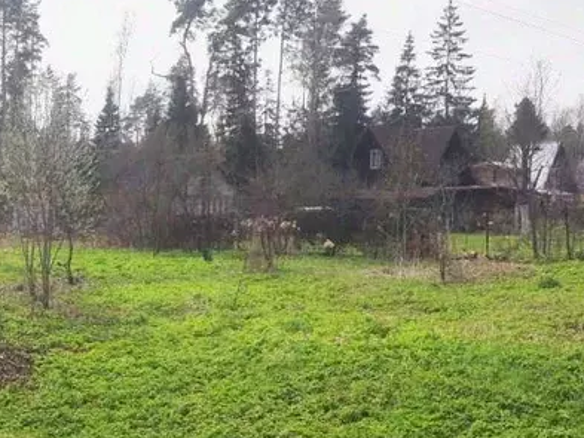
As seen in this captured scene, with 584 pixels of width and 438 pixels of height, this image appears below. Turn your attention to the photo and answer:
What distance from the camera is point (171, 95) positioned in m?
47.8

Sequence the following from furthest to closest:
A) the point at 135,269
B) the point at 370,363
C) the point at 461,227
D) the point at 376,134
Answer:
the point at 376,134 > the point at 461,227 > the point at 135,269 > the point at 370,363

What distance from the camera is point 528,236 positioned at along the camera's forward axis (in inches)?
1032

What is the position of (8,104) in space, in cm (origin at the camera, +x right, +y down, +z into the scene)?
(-1196, -480, 4304)

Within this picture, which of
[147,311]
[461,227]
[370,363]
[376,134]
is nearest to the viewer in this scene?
[370,363]

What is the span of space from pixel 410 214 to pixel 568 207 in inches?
141

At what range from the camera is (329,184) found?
2996 cm

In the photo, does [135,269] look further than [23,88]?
No

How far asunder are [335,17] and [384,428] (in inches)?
1643

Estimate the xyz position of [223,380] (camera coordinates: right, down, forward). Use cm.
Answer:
(-56, 134, 831)

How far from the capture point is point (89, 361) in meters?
9.60

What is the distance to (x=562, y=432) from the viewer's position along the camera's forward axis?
6177 millimetres

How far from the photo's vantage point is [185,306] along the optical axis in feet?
44.1

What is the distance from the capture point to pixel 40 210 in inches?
623

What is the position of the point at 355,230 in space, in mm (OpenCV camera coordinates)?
(1695, 322, 26684)

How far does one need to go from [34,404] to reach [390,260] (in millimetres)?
14624

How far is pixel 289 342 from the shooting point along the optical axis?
961cm

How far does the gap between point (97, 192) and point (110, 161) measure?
5.52 m

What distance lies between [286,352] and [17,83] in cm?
3886

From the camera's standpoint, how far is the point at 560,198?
86.2 ft

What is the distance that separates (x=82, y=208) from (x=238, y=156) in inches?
778

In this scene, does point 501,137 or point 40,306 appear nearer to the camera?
point 40,306
